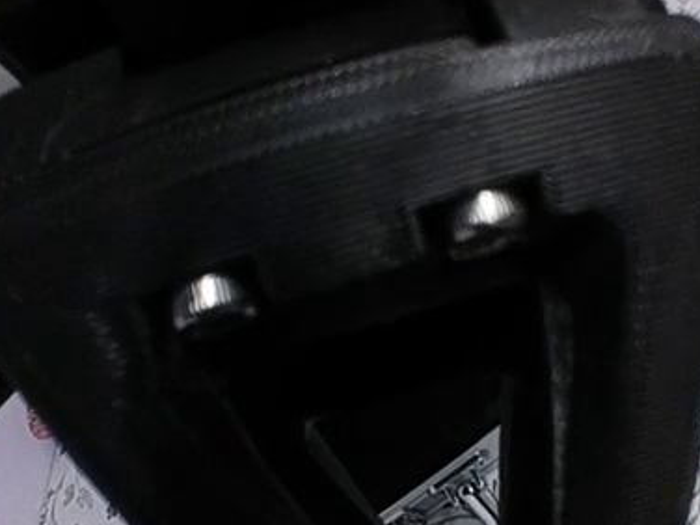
Which one is closer up, point (295, 84) or point (53, 453)? Return JSON.
Answer: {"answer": "point (295, 84)"}
What's the as-the-crow-flies distance from point (53, 453) to point (295, 84) in m? Return JSON.
Answer: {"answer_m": 0.662}
Give the depth of point (166, 324) relative to the camera. (Unit: m) Return JSON.
Answer: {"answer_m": 0.043}
Is point (576, 295) at less than 0.1 m from the camera? Return JSON.
Answer: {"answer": true}
What's the length of the vector from point (166, 324) to point (576, 295) in m? Return JSON.
Answer: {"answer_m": 0.032}
Looking at this photo, what's the depth of point (187, 442) in m? Return JSON.
Answer: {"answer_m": 0.043}
How far does point (665, 211) lie from the point of view of this shot in m? Return JSON.
Answer: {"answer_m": 0.043}
